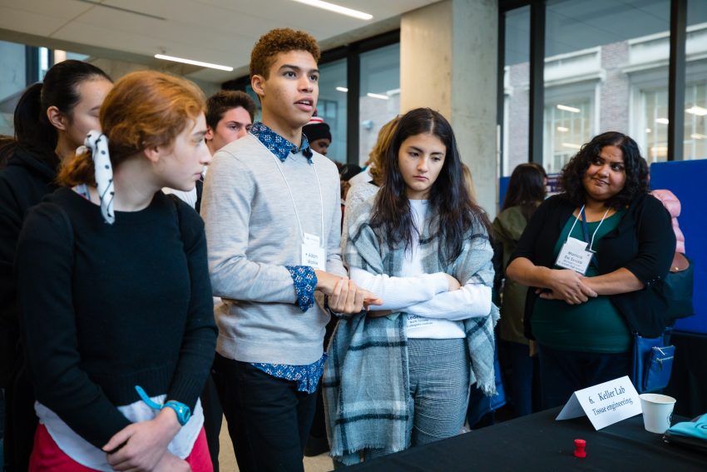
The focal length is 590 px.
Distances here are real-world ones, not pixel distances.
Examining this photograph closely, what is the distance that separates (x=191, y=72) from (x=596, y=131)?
5705 mm

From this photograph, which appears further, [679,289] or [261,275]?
[679,289]

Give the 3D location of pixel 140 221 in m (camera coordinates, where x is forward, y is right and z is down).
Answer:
(1.03, -0.37, -0.02)

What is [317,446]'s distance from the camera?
2818 millimetres

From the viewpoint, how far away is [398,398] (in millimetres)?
1538

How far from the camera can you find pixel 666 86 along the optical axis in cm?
450

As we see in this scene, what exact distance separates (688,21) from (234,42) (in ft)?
15.3

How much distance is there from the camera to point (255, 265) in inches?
50.9

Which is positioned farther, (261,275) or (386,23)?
(386,23)

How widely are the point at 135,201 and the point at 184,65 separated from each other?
26.0ft

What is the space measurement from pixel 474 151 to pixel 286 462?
4.51 m

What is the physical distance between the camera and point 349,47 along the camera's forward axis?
7.09 m

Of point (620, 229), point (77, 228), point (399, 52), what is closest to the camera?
point (77, 228)

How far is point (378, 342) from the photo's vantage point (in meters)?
1.58

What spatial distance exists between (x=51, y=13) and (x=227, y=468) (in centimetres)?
527

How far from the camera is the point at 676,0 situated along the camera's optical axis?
14.1 feet

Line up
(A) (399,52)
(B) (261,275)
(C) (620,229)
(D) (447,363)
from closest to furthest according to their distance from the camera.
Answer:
1. (B) (261,275)
2. (D) (447,363)
3. (C) (620,229)
4. (A) (399,52)

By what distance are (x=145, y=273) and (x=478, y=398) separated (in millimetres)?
1075

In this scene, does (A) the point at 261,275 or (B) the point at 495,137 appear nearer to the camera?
(A) the point at 261,275

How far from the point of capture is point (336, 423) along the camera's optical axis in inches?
61.9

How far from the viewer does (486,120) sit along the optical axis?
18.1 ft

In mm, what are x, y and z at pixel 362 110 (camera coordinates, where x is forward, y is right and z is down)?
(7141, 107, -1532)

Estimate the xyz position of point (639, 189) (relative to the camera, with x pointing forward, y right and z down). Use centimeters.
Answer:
(212, 103, -17)
